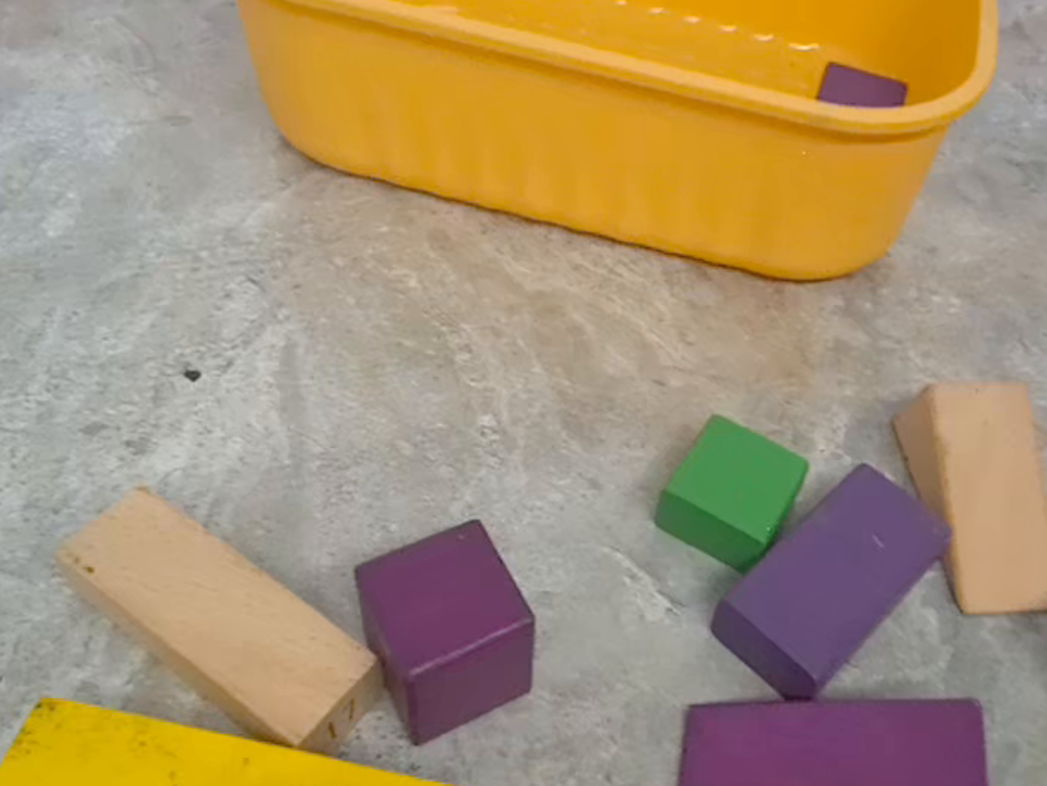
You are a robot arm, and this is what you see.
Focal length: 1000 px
In this image, is the green cube at [730, 493] narrower than 0.04 m? Return a boolean. True
